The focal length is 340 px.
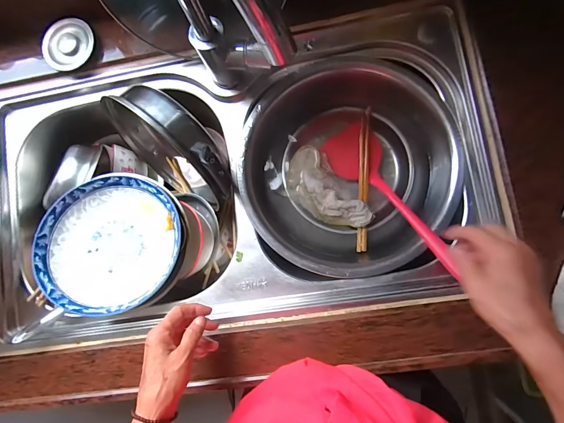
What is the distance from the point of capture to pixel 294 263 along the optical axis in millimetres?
484

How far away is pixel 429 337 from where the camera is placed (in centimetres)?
43.6

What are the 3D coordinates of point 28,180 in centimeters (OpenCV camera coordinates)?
(-42.7, -5.2, 56.8)

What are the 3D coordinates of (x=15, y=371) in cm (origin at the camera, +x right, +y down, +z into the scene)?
(-40.3, 24.2, 51.0)

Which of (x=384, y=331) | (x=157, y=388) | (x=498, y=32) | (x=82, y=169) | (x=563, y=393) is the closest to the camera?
(x=563, y=393)

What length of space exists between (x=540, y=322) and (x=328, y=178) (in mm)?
346

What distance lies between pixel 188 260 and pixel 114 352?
0.165 m

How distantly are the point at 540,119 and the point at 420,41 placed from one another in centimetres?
19.8

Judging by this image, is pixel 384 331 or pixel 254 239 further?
pixel 254 239

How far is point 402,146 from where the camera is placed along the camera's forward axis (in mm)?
556

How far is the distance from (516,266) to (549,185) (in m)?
0.213

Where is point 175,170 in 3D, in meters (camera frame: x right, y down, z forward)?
(-0.204, -0.079, 0.646)

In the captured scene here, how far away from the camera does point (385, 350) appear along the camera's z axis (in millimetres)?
442

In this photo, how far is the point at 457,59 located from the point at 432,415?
0.451 m

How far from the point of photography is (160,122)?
455 mm

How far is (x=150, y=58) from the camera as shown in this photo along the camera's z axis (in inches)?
20.60

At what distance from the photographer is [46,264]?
19.45 inches

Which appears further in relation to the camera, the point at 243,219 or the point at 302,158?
the point at 302,158

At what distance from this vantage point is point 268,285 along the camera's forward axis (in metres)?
0.490

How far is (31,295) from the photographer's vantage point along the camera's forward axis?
1.727 ft

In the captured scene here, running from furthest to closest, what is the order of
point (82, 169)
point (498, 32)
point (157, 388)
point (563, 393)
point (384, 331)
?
point (82, 169) > point (498, 32) > point (384, 331) > point (157, 388) > point (563, 393)

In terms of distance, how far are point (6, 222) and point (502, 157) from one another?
74.8 centimetres

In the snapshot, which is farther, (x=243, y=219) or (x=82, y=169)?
(x=82, y=169)
